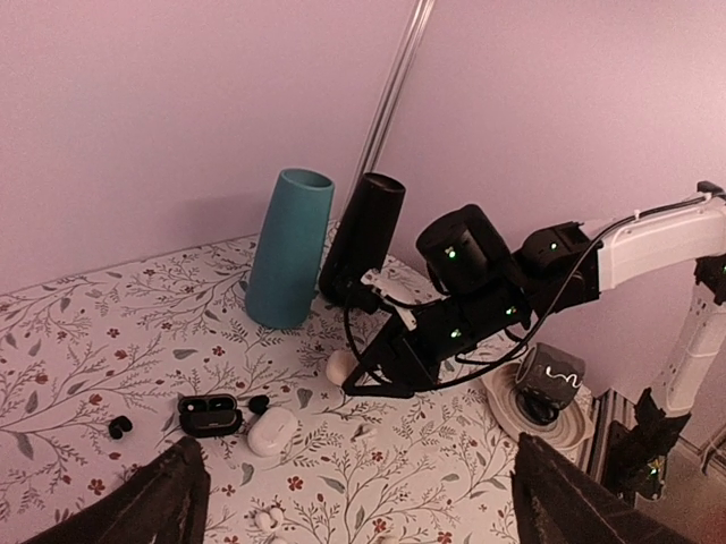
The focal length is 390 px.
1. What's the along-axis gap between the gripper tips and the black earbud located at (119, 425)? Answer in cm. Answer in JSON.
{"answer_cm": 15.4}
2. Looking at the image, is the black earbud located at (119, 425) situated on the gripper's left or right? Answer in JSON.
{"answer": "left"}
